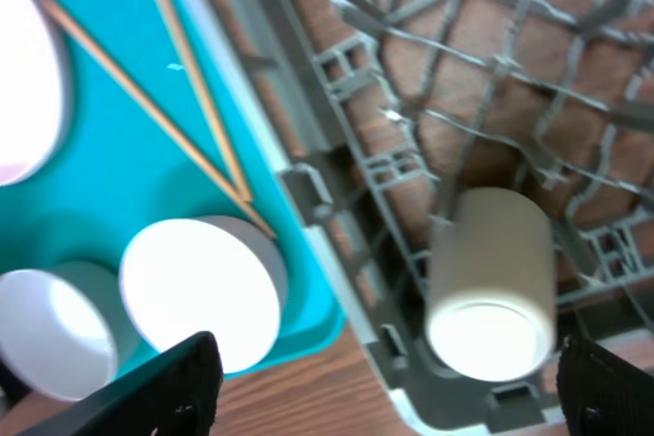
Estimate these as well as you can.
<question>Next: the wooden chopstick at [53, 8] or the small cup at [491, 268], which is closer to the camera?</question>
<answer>small cup</answer>
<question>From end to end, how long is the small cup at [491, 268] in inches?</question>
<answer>4.1</answer>
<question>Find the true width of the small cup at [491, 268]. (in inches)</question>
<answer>2.3</answer>
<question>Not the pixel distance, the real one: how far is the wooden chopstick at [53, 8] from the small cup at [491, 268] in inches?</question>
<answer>13.8</answer>
